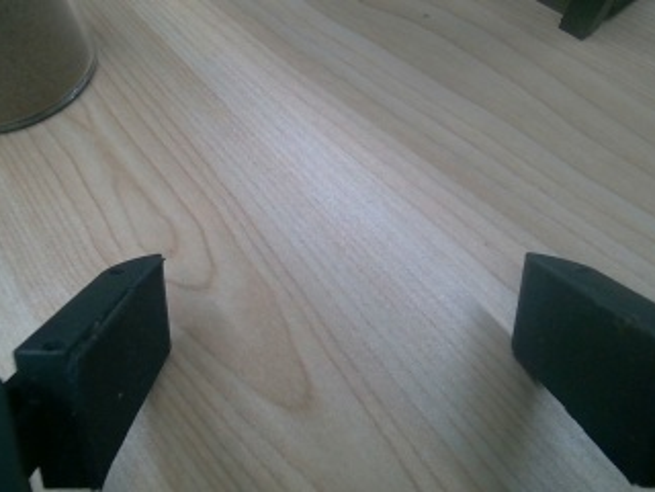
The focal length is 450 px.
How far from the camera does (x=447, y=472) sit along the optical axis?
0.286 feet

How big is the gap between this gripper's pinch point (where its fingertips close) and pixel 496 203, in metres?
0.047

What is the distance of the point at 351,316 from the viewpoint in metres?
0.102

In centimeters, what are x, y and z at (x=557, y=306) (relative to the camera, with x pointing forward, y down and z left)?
(7.8, 1.0, -3.9)

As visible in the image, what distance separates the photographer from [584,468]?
0.294 ft

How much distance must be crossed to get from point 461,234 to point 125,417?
0.282ft

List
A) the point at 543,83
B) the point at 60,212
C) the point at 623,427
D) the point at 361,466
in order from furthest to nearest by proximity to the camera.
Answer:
1. the point at 543,83
2. the point at 60,212
3. the point at 361,466
4. the point at 623,427

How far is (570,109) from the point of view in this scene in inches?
5.48

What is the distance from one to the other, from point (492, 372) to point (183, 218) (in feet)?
0.267

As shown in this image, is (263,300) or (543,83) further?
(543,83)

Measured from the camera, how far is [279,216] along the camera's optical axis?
0.375 ft

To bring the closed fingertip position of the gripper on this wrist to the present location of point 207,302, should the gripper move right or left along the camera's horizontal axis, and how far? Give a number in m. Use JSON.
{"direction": "left", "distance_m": 0.029}

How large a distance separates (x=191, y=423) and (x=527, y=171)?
0.351ft

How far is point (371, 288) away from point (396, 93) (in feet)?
0.219

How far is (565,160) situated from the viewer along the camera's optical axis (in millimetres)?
129

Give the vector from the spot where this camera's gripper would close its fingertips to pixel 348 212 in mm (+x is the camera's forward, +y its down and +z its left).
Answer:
(4, -15, -4)

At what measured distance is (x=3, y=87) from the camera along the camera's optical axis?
11.2 cm

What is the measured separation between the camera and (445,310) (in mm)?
104

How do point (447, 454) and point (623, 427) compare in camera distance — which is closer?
point (623, 427)

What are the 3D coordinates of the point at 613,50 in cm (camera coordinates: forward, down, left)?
(15.4, -6.5, -9.5)

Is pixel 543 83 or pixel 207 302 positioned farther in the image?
pixel 543 83

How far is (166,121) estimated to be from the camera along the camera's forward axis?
0.421ft

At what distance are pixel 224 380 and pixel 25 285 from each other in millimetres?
54

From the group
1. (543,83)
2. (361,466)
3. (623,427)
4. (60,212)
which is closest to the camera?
(623,427)

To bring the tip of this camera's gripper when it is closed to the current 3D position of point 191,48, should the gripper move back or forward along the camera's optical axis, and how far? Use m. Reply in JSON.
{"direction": "forward", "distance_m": 0.033}

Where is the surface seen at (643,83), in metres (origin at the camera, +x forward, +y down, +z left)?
(0.147, -0.052, -0.100)

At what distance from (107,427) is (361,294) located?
0.061 metres
